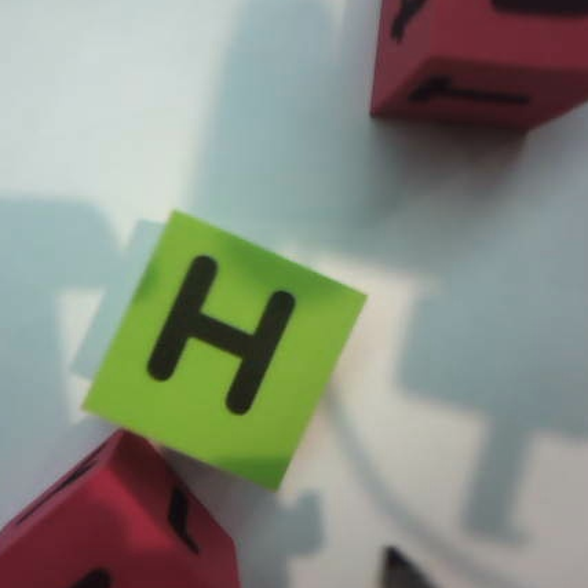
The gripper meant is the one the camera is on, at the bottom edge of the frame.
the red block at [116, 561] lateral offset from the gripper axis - Left: 1.5cm
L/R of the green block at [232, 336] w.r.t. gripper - Right
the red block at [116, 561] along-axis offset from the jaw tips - 3.5cm
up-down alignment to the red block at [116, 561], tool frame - Down: 4.0cm
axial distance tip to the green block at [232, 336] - 5.9cm
